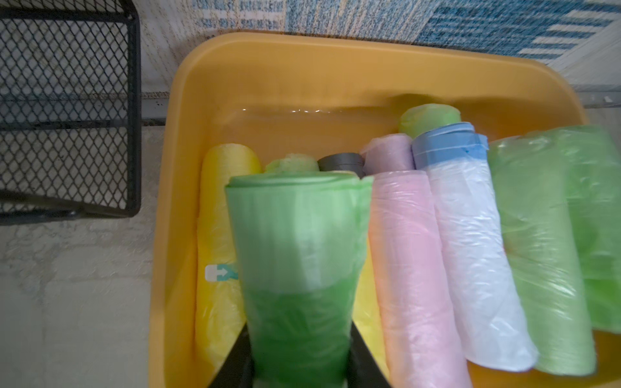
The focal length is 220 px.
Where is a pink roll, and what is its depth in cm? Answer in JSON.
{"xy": [425, 359], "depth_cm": 11.4}
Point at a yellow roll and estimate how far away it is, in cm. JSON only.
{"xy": [229, 160], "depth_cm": 16.2}
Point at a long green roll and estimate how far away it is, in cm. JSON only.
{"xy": [298, 214], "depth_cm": 5.4}
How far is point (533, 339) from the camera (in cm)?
13.8
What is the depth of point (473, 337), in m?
0.13
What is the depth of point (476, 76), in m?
0.20
